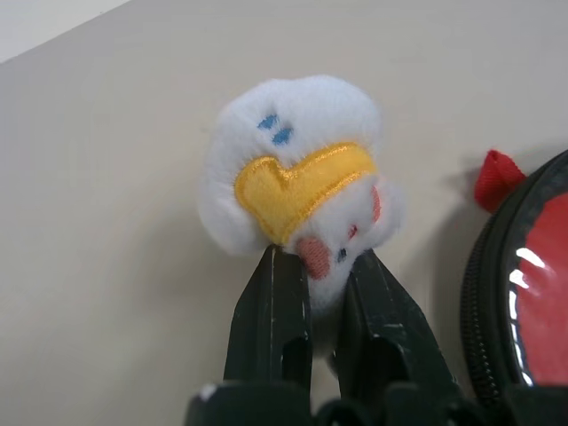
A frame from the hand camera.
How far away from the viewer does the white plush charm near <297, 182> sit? 3.0 inches.
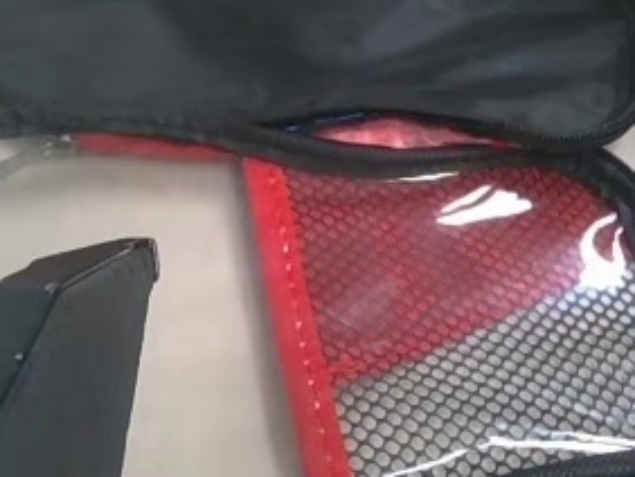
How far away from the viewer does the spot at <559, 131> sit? 10.3 inches.
